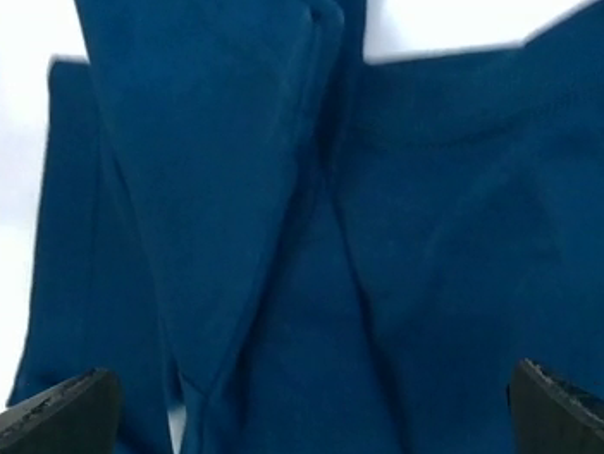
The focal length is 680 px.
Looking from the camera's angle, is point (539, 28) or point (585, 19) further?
point (539, 28)

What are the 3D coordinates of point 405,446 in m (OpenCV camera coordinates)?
(0.035, 0.075, 0.226)

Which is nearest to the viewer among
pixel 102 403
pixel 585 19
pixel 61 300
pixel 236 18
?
pixel 102 403

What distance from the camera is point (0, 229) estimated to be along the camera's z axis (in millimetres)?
288

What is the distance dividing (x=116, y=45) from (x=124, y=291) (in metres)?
0.091

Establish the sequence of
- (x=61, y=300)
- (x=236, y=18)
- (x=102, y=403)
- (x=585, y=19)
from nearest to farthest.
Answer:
(x=102, y=403), (x=585, y=19), (x=236, y=18), (x=61, y=300)

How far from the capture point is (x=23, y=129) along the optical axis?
0.286m

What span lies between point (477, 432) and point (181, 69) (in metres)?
0.161

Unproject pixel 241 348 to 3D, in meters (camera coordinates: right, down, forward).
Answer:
(-0.020, 0.041, 0.228)

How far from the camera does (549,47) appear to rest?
0.682ft

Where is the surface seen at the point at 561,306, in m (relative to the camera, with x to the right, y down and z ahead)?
(0.084, 0.026, 0.215)

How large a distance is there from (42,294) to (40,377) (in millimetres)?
33

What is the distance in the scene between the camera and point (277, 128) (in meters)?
0.216

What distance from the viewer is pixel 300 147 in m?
0.213

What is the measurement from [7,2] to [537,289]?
0.773ft

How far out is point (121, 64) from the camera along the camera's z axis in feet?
0.846

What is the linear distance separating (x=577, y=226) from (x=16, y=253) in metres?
0.218

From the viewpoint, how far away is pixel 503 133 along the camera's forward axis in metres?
0.216

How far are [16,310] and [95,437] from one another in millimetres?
170

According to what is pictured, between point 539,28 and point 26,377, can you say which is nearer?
point 539,28

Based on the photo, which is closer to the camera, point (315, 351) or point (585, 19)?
point (585, 19)

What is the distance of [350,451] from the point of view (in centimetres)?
22.7

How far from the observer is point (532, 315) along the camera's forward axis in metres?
0.217
